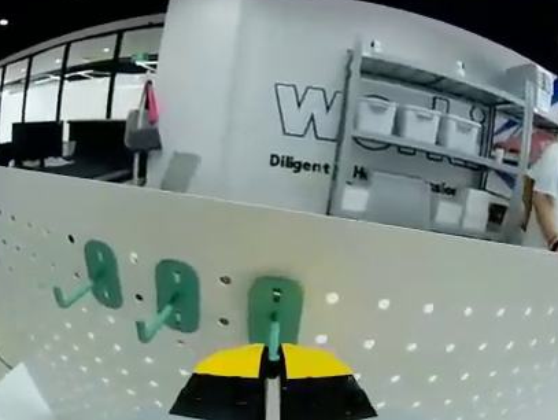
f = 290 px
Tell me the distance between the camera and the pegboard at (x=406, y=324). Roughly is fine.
129 mm.

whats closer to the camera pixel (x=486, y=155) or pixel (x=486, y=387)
Pixel (x=486, y=387).

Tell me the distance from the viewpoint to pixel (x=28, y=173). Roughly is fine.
139 mm.

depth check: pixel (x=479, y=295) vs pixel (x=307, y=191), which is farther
Pixel (x=307, y=191).

